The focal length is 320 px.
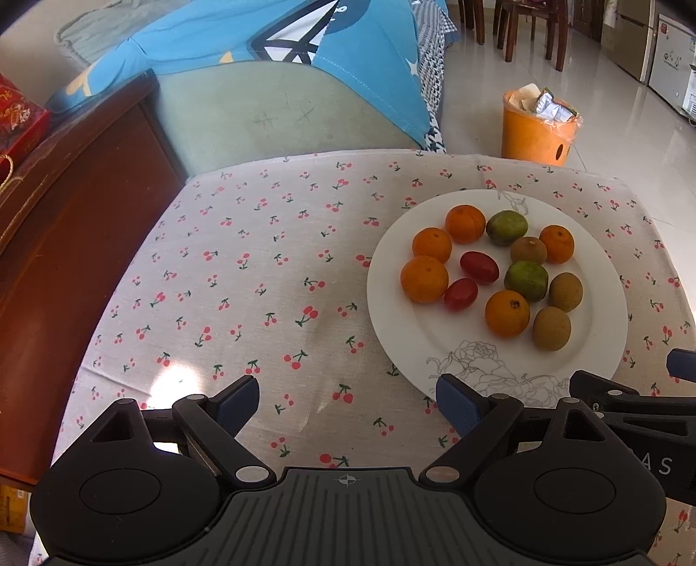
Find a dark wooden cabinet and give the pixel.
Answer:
(65, 227)

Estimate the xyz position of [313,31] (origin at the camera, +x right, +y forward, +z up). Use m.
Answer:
(-0.033, 0.223, 0.250)

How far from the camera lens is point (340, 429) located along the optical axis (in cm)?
19.4

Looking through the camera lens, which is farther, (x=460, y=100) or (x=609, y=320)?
(x=460, y=100)

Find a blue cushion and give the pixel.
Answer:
[270, 57]

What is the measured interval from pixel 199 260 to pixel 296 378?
6.48 inches

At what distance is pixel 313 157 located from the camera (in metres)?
0.35

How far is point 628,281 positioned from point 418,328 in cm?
20.4

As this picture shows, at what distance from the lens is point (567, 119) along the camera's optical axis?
0.50 meters

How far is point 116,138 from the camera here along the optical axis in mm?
262

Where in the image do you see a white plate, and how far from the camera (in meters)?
(392, 331), 0.213 meters

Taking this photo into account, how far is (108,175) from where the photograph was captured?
0.27m

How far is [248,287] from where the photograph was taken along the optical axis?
266 mm

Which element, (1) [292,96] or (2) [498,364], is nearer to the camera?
(2) [498,364]

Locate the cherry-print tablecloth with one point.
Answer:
(244, 279)

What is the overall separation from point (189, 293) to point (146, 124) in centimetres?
24.0

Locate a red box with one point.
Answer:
(18, 122)

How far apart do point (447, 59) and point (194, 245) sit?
6.199 ft

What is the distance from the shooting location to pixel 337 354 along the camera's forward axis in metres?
0.22

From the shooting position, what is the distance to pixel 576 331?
19.1cm

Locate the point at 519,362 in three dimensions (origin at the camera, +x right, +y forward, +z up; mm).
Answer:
(113, 191, -40)
